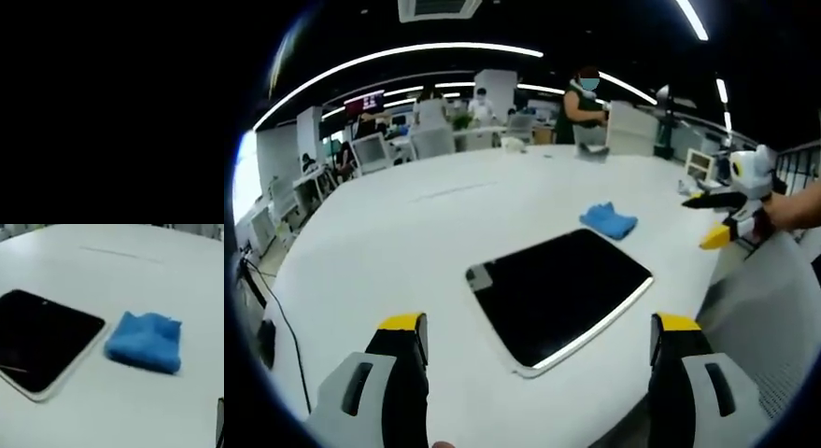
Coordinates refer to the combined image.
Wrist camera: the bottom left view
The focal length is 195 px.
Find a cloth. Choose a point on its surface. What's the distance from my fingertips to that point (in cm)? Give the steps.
Where the fingertips would meet: pixel (113, 391), depth ≈ 12.8 cm
Cloth: pixel (145, 341), depth ≈ 23.7 cm
Forward = object depth − fingertip depth = 23.7 − 12.8 = 10.9 cm
Right of the fingertips ≈ 4.8 cm
Down from the fingertips ≈ -1.9 cm
Straight-line distance = √(forward² + right² + down²) = √(10.9² + 4.8² + (-1.9)²) = 12.1 cm
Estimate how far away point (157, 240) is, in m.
0.74
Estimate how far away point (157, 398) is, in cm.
19.0
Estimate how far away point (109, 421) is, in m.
0.17
